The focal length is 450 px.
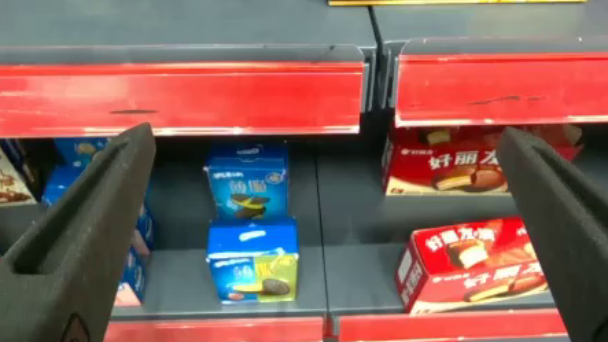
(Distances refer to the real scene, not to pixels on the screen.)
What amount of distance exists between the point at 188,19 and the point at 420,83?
0.449 ft

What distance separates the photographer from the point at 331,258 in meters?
0.605

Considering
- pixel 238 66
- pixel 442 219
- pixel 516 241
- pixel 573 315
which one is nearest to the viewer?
pixel 573 315

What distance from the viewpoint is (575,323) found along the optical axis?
0.092 m

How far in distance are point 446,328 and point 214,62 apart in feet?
1.591

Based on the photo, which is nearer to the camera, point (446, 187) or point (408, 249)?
point (408, 249)

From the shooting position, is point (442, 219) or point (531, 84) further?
point (442, 219)

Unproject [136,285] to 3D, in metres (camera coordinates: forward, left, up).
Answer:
(0.535, 0.198, -0.135)

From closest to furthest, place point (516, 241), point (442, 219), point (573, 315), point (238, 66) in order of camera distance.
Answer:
1. point (573, 315)
2. point (238, 66)
3. point (516, 241)
4. point (442, 219)

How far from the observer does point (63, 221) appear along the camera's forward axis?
8.7 cm

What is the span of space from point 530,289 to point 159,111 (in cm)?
50.4

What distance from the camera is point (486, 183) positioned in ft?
2.142

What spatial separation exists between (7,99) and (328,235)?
1.473 ft

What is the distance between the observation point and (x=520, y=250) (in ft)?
1.660

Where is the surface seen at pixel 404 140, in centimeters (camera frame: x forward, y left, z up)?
(59.9, -13.2, 4.0)

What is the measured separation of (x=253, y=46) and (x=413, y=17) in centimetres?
9.5

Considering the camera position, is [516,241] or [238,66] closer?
[238,66]

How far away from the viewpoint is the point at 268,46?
0.241 metres

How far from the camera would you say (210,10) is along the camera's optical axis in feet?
0.857

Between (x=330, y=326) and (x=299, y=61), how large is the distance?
1.401ft

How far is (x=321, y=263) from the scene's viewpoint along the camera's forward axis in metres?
0.603

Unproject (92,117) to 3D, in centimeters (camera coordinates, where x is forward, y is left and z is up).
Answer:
(25.0, 11.9, 3.0)

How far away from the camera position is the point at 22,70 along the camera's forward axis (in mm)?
235
